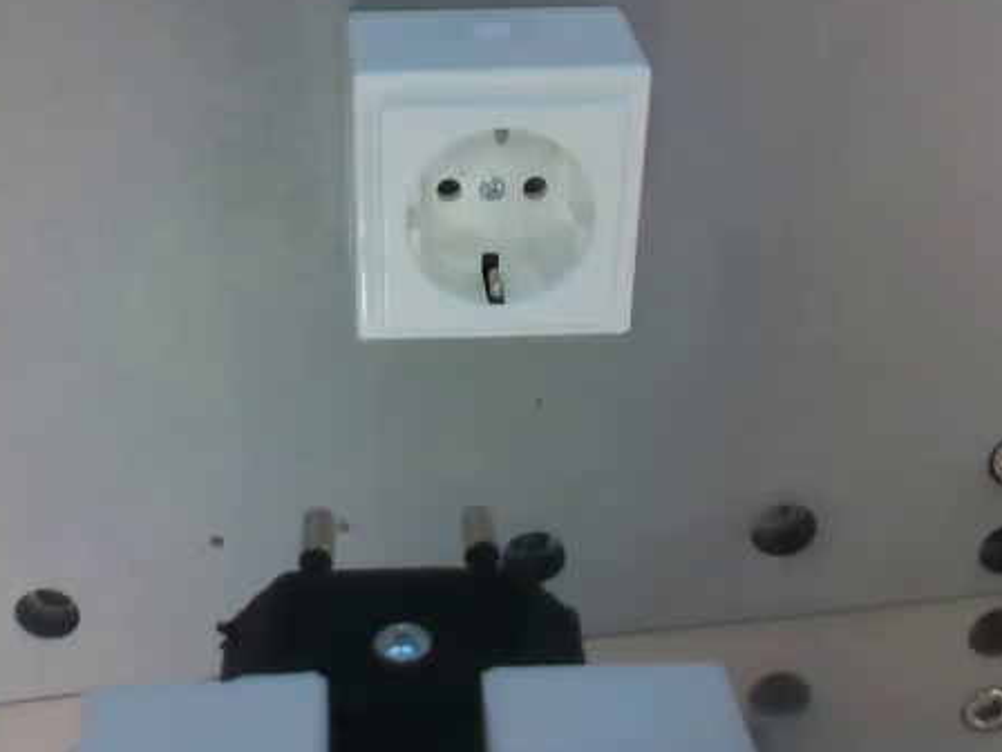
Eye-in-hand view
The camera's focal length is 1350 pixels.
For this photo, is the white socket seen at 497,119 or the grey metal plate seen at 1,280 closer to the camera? white socket
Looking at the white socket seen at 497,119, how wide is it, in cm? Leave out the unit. 5.9
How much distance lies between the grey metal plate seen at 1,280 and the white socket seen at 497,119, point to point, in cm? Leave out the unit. 14.2
